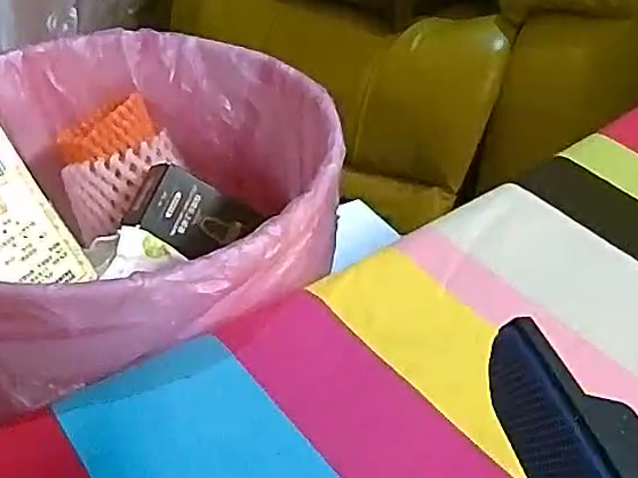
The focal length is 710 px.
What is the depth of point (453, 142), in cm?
102.9
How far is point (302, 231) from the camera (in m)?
0.278
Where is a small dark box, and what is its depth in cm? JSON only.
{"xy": [178, 208], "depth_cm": 37.3}
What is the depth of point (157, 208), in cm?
36.9
